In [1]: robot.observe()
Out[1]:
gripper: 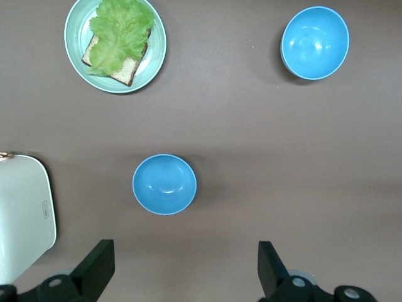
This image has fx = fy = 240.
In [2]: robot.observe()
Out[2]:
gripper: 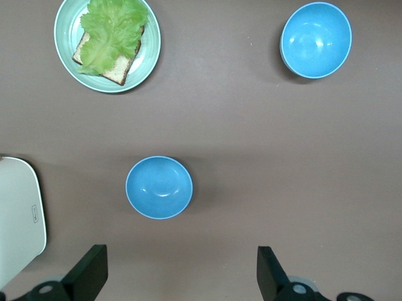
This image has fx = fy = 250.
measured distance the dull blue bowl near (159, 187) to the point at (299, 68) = 38.1 cm.
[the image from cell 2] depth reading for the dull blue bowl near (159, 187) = 55.6 cm.
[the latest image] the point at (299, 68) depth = 50.7 cm.
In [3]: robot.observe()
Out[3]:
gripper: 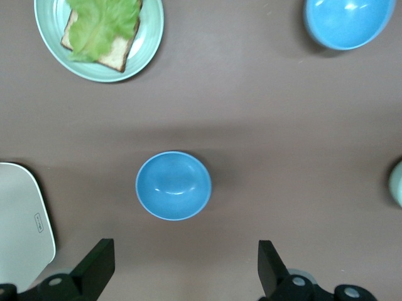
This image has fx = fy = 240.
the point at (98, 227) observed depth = 50.8 cm.
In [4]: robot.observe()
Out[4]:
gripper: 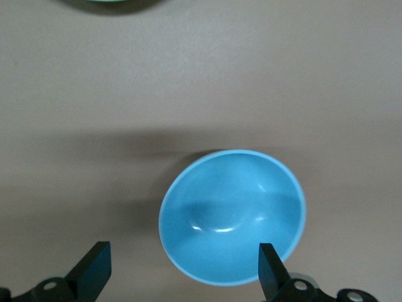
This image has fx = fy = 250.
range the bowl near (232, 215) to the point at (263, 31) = 19.0 cm.
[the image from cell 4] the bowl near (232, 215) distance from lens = 27.4 cm.
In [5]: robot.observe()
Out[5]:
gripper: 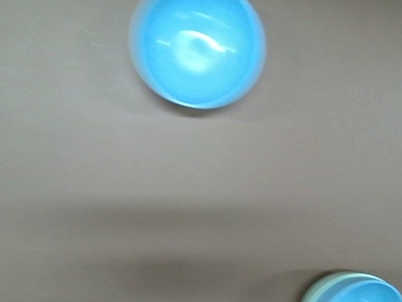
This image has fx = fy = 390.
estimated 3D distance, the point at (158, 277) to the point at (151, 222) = 6.9 cm.
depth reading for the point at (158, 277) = 46.5 cm.
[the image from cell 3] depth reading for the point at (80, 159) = 46.5 cm.
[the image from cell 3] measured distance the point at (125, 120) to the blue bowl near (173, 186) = 15.7 cm.
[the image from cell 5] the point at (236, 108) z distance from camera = 47.2 cm.
